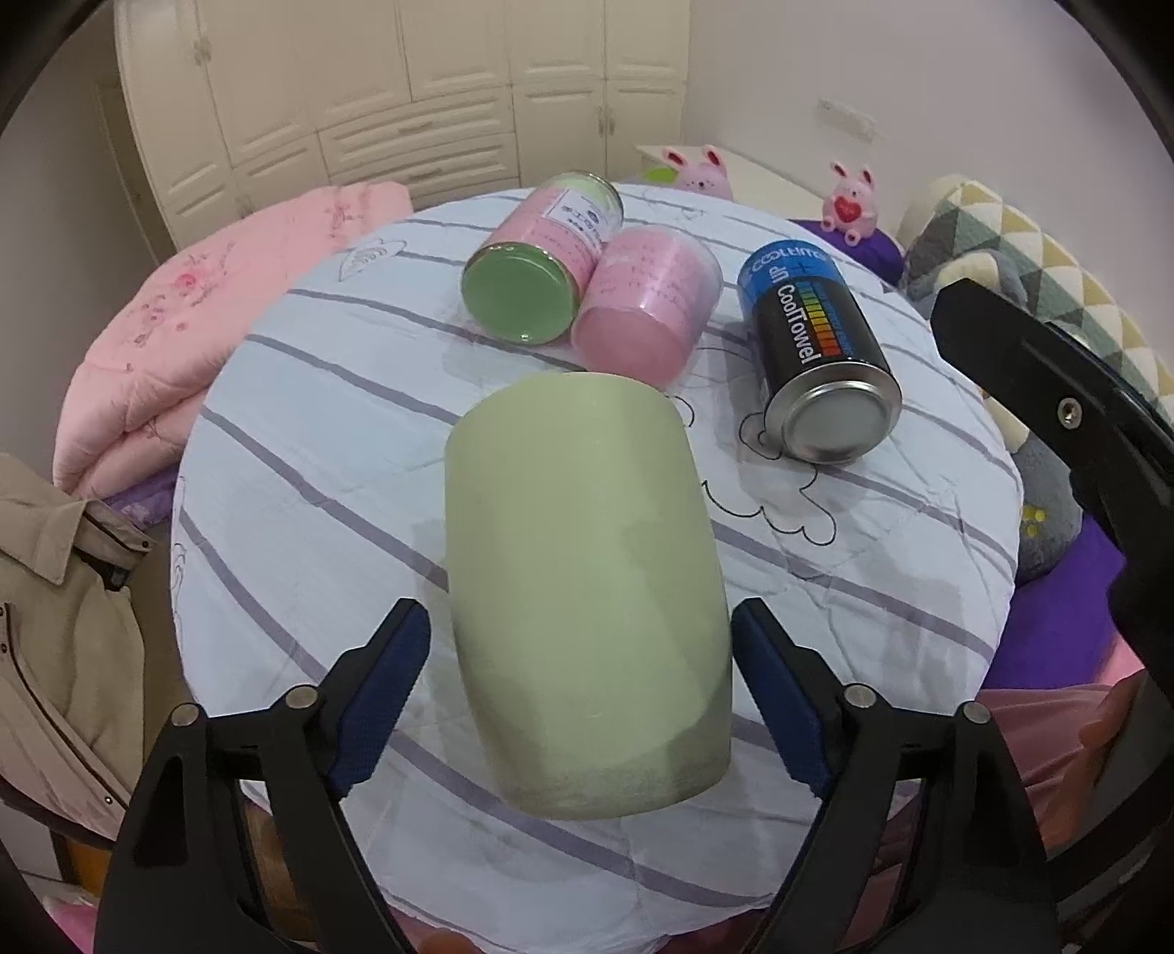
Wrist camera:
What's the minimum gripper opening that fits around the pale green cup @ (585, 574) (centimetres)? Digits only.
6.7
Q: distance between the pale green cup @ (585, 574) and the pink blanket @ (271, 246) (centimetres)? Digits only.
118.0
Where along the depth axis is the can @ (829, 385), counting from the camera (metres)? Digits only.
0.155
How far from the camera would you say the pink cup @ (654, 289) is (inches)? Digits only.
7.3
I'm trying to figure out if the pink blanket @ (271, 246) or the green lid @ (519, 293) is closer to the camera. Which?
green lid
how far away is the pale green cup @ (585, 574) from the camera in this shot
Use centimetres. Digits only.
9.3
